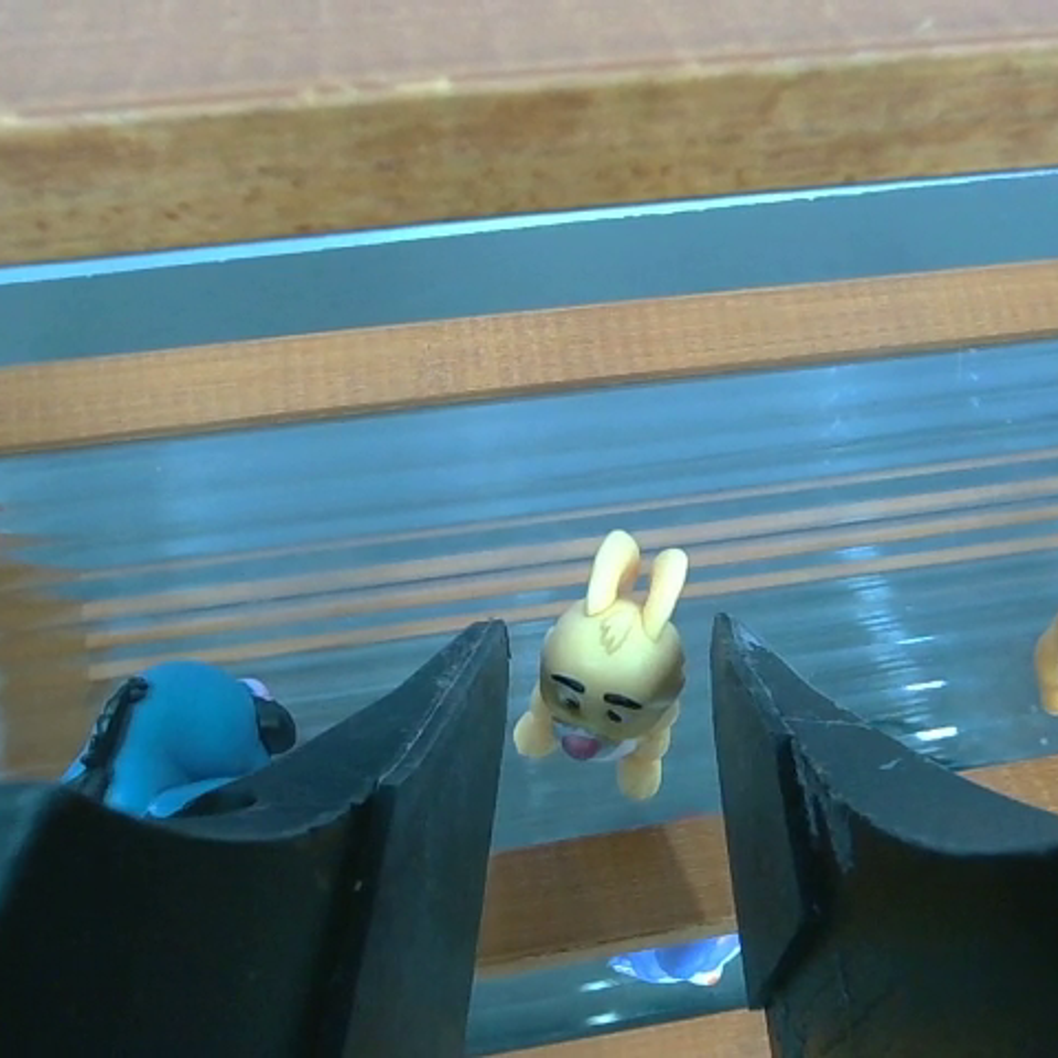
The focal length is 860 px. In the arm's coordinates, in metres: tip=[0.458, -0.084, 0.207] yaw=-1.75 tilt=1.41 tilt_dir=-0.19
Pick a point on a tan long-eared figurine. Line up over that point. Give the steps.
Tan long-eared figurine: pixel (605, 699)
Going straight down, the gripper lands at: (605, 641)
Offset right in the picture ~ 0.000 m
Offset up in the picture ~ -0.013 m
Picture right, in the arm's axes = (cos(yaw), sin(yaw)) = (cos(-1.75), sin(-1.75)) = (-0.178, -0.984)
Picture up, in the arm's axes = (-sin(yaw), cos(yaw)) = (0.984, -0.178)
Move = offset right * picture right + offset up * picture up = 0.000 * (-0.178, -0.984) + (-0.013) * (0.984, -0.178) = (-0.013, 0.002) m
Target = tip + move = (0.458, -0.084) + (-0.013, 0.002) = (0.445, -0.082) m
Distance to move = sqrt((-0.013)**2 + 0.002**2) = 0.013 m
Lined up before the move (within 0.02 m)? 0.013 < 0.02, so yes
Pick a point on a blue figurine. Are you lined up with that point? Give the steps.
Blue figurine: pixel (184, 728)
Going straight down, the gripper lands at: (605, 641)
Offset right in the picture ~ -0.069 m
Offset up in the picture ~ -0.016 m
Picture right, in the arm's axes = (cos(yaw), sin(yaw)) = (cos(-1.75), sin(-1.75)) = (-0.178, -0.984)
Picture up, in the arm's axes = (-sin(yaw), cos(yaw)) = (0.984, -0.178)
Move = offset right * picture right + offset up * picture up = -0.069 * (-0.178, -0.984) + (-0.016) * (0.984, -0.178) = (-0.003, 0.071) m
Target = tip + move = (0.458, -0.084) + (-0.003, 0.071) = (0.455, -0.013) m
Distance to move = sqrt((-0.003)**2 + 0.071**2) = 0.071 m
Lined up (within 0.02 m)? 0.071 >= 0.02, so no
